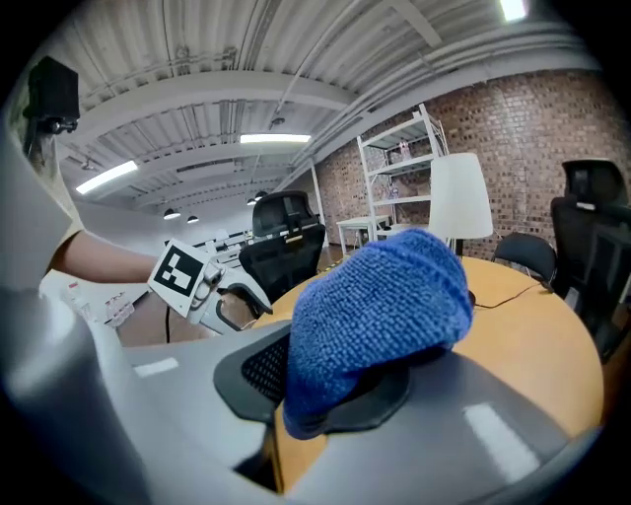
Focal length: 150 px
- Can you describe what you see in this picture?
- A blue cloth is held in your gripper above a round wooden table, in a room with office chairs, a white shelving unit, a brick wall and a person's arm holding a device with a black-and-white marker on the left.
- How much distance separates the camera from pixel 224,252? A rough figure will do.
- 2.1 m
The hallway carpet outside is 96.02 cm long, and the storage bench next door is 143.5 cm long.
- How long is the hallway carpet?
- 96.02 cm
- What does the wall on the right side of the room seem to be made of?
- Brick
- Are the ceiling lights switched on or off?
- Switched on
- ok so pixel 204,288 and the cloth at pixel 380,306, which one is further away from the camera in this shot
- pixel 204,288
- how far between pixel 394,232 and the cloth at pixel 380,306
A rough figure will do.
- 2.0 m
